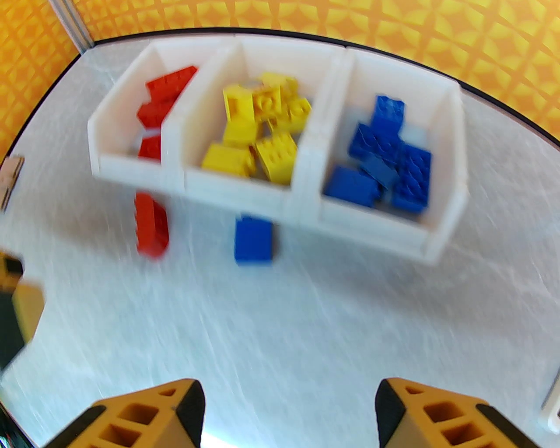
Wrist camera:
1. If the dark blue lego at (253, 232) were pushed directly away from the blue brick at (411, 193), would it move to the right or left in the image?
left
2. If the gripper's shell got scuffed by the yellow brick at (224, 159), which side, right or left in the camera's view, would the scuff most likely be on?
left
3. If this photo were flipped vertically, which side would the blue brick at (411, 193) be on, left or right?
right
